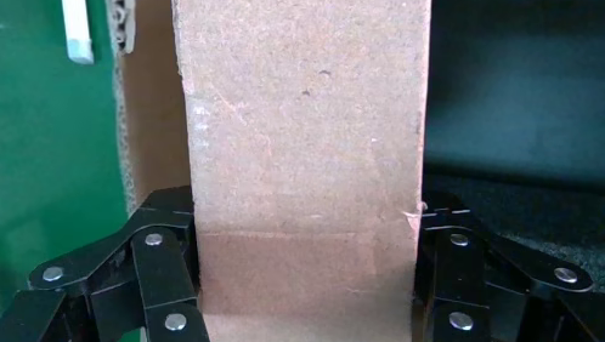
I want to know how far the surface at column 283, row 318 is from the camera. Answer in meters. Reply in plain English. In this image, the depth of the surface at column 283, row 318 is roughly 0.135 m.
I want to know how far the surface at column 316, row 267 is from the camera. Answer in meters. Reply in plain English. In this image, the depth of the surface at column 316, row 267 is roughly 0.131 m.
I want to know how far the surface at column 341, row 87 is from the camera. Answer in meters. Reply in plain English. In this image, the depth of the surface at column 341, row 87 is roughly 0.119 m.
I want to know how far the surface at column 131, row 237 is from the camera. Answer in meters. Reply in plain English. In this image, the depth of the surface at column 131, row 237 is roughly 0.127 m.
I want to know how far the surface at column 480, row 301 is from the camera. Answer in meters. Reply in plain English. In this image, the depth of the surface at column 480, row 301 is roughly 0.106 m.
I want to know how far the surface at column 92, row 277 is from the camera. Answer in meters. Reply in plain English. In this image, the depth of the surface at column 92, row 277 is roughly 0.112 m.
